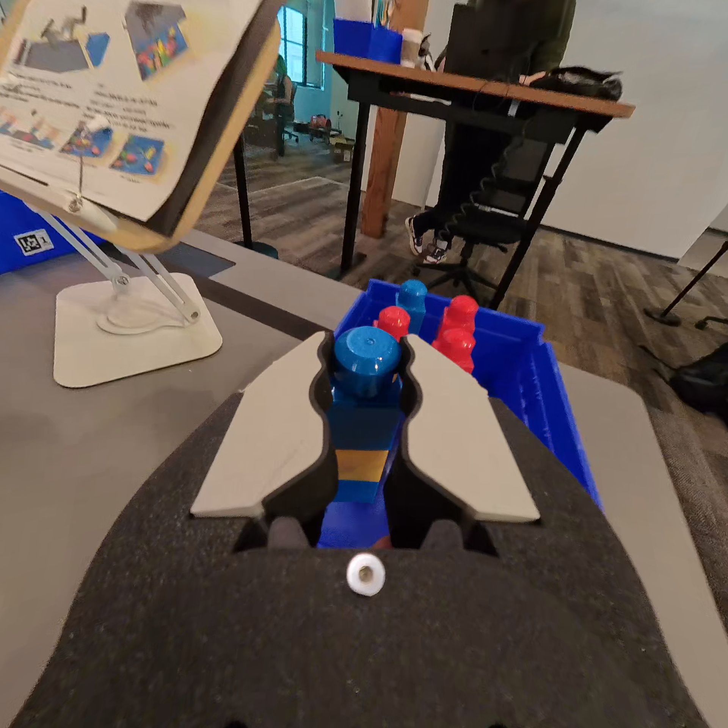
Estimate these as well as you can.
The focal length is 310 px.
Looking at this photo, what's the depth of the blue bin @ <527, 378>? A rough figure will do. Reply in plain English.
Roughly 0.3 m.

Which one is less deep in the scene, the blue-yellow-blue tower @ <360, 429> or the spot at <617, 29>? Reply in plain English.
Going with the blue-yellow-blue tower @ <360, 429>.

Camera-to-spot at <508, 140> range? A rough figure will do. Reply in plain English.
It's 1.6 m away.

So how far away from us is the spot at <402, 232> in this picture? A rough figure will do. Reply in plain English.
I'd say 3.0 m.

